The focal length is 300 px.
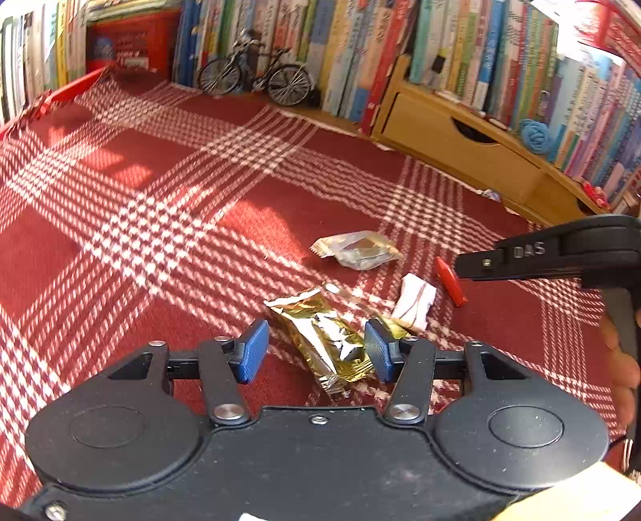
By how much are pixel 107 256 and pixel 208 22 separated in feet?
1.285

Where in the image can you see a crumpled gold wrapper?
(324, 341)

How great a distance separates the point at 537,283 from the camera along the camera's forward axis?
277 millimetres

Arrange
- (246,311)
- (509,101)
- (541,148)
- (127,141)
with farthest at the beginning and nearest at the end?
(509,101) > (541,148) > (127,141) > (246,311)

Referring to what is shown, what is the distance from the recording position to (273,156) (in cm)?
30.8

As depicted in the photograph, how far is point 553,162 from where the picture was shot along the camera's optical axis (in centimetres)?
33.4

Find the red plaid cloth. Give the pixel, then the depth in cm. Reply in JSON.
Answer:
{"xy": [160, 224], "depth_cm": 21.8}

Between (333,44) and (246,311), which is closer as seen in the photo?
(246,311)

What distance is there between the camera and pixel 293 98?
0.417 m

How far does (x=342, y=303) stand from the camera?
21.0 cm

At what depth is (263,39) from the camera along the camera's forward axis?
367mm

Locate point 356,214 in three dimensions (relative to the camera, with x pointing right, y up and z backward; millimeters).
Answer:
(35, 36, -276)

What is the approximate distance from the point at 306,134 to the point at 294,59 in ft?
0.500

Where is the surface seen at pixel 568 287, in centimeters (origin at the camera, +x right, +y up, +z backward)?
(32.6, -4.6, -28.9)

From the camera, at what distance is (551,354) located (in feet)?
0.714

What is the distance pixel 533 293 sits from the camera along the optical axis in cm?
26.5

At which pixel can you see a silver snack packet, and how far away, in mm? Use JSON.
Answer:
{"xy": [356, 250], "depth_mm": 224}

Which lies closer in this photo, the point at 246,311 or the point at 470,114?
the point at 246,311

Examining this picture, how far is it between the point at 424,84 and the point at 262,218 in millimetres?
316

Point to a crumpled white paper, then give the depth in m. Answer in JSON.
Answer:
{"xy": [414, 302], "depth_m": 0.205}

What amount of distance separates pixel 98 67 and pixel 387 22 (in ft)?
1.757
